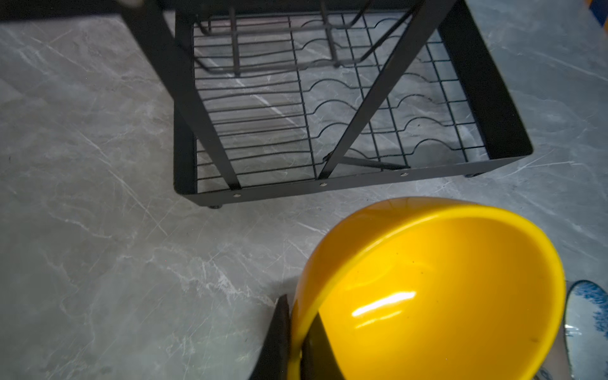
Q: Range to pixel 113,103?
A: 30.8 cm.
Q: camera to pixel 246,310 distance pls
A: 25.2 cm.
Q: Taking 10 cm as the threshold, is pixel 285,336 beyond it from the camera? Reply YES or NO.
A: NO.
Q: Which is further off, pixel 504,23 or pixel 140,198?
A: Pixel 504,23.
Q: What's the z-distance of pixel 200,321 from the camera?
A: 24.6 cm.
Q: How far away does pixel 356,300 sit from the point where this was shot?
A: 12.3 cm.
